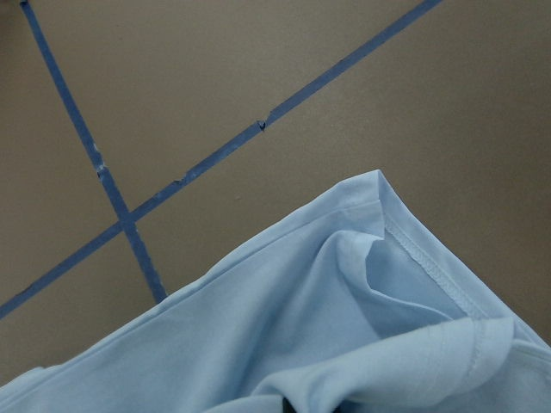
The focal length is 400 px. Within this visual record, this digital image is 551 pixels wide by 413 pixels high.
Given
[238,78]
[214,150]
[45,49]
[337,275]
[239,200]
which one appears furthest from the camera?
[45,49]

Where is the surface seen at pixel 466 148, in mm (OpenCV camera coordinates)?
(121, -36, 254)

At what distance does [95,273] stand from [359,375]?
207 mm

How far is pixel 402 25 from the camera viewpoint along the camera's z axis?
30.5cm

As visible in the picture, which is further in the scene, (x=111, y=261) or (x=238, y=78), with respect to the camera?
(x=238, y=78)

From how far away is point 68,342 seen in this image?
0.278m

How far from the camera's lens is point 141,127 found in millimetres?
339

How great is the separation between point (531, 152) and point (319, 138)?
0.133 meters

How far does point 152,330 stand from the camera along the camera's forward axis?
257 millimetres

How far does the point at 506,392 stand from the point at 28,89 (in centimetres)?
46.9

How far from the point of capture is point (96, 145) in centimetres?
34.5

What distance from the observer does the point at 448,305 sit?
8.69 inches

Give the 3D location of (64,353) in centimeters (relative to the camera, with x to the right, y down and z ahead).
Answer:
(-14.8, 10.3, 27.6)

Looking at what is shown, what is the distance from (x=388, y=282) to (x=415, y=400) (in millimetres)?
67

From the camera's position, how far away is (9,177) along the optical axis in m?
0.360

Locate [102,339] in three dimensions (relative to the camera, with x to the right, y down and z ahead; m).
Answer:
(-0.118, 0.091, 0.270)

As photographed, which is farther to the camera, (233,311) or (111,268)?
(111,268)

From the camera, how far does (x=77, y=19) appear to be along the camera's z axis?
0.426 m

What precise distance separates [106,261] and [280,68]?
0.661ft

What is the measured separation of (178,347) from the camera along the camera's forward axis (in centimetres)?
25.0

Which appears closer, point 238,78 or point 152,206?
point 152,206

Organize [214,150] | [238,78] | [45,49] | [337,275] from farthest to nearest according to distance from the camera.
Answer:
[45,49] > [238,78] > [214,150] > [337,275]

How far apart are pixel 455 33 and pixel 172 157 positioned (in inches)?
9.10
